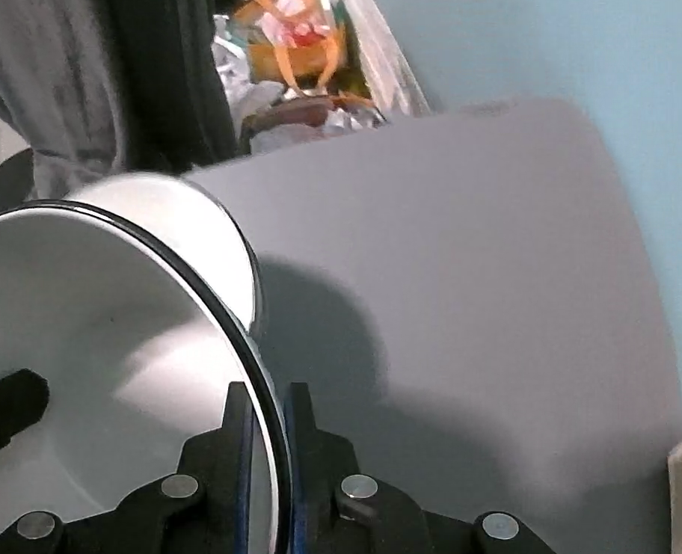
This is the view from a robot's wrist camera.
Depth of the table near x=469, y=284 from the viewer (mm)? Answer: 236 mm, roughly.
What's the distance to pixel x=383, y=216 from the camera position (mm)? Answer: Depth: 245 mm.
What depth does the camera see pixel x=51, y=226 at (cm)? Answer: I'd say 9.0 cm.
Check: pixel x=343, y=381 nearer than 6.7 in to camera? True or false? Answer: False.
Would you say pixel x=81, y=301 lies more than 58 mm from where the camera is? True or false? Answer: True.
